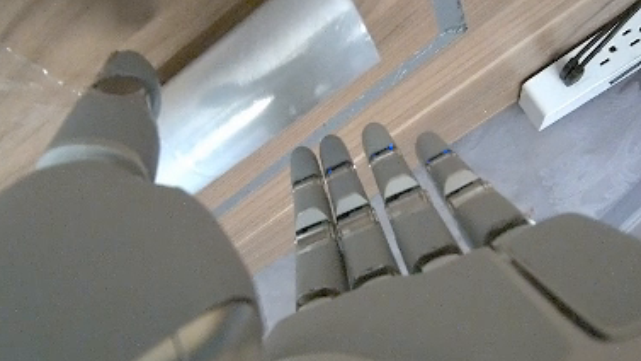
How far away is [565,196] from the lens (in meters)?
0.46

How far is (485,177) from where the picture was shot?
0.50 m

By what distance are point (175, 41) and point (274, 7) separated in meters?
0.04

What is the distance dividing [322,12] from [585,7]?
1.005 ft

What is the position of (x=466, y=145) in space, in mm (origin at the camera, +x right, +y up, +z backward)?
(199, 43, -511)

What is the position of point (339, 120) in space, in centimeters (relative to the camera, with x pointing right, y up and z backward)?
(1.4, 4.2, -28.9)

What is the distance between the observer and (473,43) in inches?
11.33

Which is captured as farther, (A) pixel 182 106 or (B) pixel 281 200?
(B) pixel 281 200

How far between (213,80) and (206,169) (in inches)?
1.50

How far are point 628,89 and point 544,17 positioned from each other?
0.22 m

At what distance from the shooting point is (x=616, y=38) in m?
0.38

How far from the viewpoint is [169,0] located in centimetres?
14.3

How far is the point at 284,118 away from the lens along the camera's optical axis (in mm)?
168

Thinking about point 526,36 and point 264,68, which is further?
point 526,36

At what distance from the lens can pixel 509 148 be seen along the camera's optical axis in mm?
488

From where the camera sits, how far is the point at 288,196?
37.9 cm

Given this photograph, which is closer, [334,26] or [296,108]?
[334,26]

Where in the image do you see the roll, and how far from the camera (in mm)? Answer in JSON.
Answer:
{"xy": [250, 65], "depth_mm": 152}
